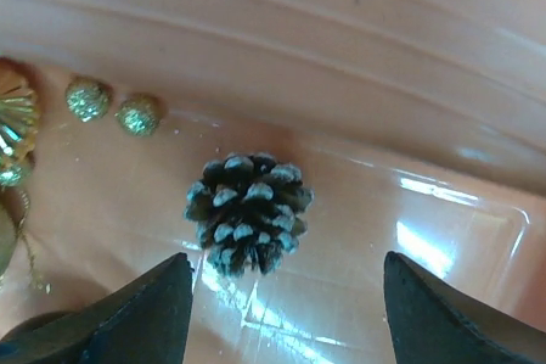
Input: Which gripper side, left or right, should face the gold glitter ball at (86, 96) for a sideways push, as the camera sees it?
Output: left
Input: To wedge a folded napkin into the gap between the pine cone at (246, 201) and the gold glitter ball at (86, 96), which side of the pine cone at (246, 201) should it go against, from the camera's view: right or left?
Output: left
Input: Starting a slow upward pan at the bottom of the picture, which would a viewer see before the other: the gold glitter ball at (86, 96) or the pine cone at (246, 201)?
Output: the pine cone
